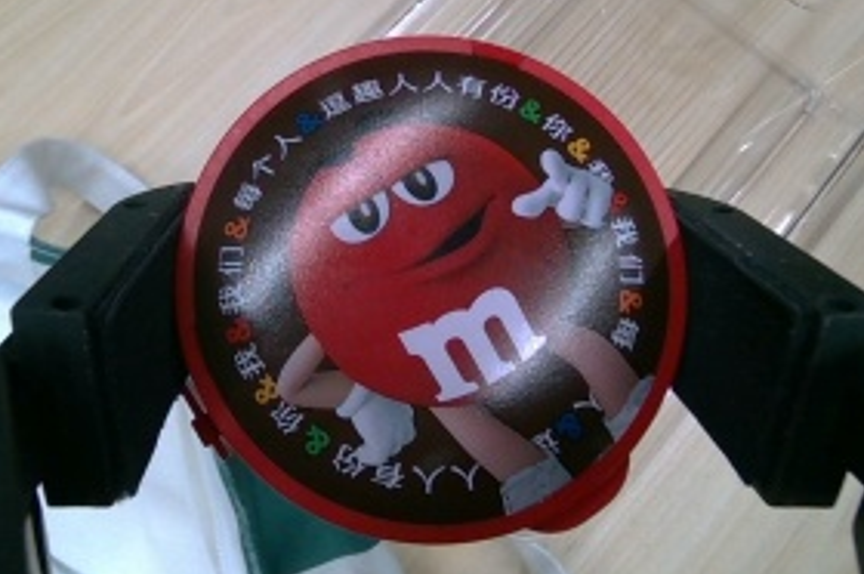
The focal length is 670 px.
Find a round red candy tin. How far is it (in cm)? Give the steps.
Location: (433, 266)
Edge pixels: (180, 288), (683, 288)
Size in the image = 683 - 180 = 503 px
Real size ≈ 6.2 cm
Depth = focal length × real size / size in the image = 670 × 6.2 / 503 = 8.3 cm
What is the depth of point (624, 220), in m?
0.083
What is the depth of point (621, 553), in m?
0.285
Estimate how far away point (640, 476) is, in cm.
29.0
